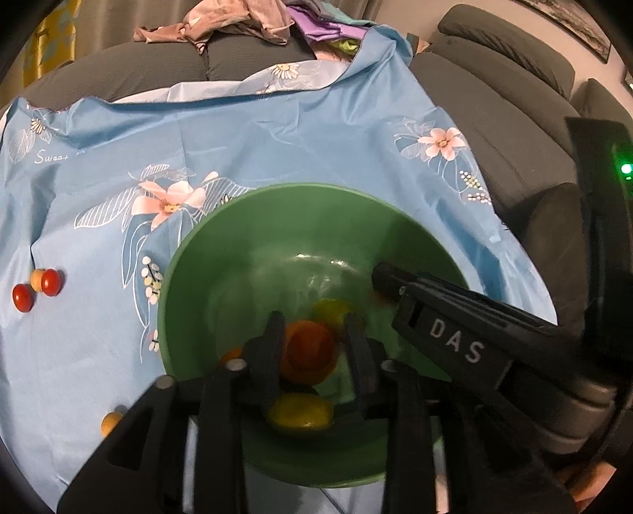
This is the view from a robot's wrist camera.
**Question:** Where in the image do you see any cloth, and how far from the camera (in centimeters)? Don't guess: give "skip" if it isn't shown.
**Answer:** (277, 138), 36.6 cm

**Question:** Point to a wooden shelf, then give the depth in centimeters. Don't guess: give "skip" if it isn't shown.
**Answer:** skip

**Question:** Estimate how far from the lens the surface at (376, 431) is.
**Answer:** 13.1 cm

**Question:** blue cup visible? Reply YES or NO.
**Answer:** NO

**Question:** Next, the distance between the surface at (249, 288) and the red-orange tomato seen at (307, 350). Don't guess: give "skip" if it isn't shown.
**Answer:** 8.0 cm

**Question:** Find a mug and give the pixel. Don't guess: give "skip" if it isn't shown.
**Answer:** skip

**Question:** Where along the depth axis is the yellow fruit seen at (301, 413), counting from the camera? Don't guess: give "skip" if it isn't shown.
**Answer:** 12.4 cm

**Question:** Estimate the distance from the camera to the surface at (373, 136).
**Answer:** 47.6 cm

**Question:** Given the green bowl seen at (186, 276) and the surface at (176, 348), return the one closer to the camera. Don't guess: give "skip" if it isn't shown.
**Answer:** the surface at (176, 348)

